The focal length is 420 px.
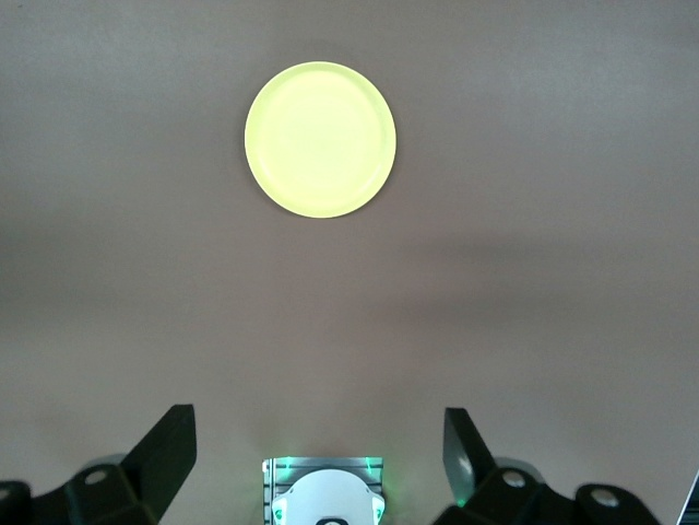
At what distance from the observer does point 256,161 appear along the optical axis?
0.524 m

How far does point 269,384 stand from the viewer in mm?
629

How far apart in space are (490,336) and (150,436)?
574mm

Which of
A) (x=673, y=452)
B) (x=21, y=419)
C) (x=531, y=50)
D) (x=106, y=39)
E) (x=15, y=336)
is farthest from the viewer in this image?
(x=673, y=452)

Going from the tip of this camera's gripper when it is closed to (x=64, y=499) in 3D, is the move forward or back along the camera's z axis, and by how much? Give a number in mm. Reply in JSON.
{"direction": "back", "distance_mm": 63}

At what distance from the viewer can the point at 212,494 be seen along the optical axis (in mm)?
685

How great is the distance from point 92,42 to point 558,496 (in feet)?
1.972

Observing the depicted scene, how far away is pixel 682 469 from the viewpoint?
735 mm

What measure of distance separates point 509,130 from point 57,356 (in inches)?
27.24

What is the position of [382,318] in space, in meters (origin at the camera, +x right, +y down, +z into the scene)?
(0.044, 0.078, 0.609)

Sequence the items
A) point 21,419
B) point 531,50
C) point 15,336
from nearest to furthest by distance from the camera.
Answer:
point 531,50 → point 15,336 → point 21,419

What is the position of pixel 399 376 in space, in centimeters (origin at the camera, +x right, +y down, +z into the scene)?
(7.1, 17.0, 64.0)

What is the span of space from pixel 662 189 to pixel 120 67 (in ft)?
2.354

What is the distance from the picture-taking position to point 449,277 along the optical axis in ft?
1.960

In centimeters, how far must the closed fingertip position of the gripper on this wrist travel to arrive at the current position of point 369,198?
40.9

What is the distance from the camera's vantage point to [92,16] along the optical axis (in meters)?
0.473

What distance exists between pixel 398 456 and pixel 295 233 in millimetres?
403

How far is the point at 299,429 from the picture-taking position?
2.156 feet

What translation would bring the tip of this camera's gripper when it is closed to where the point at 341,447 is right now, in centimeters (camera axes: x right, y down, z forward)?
(-0.7, 23.3, 50.9)

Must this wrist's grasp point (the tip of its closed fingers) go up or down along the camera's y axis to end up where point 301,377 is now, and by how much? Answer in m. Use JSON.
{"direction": "down", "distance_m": 0.109}

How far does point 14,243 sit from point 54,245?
0.158 feet

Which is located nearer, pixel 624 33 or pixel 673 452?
pixel 624 33

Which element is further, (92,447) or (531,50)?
(92,447)

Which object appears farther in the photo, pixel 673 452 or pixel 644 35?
pixel 673 452

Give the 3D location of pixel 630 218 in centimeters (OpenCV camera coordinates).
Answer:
(39.1, -6.5, 58.9)

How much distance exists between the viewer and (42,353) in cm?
59.0

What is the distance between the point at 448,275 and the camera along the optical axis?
59.6 centimetres
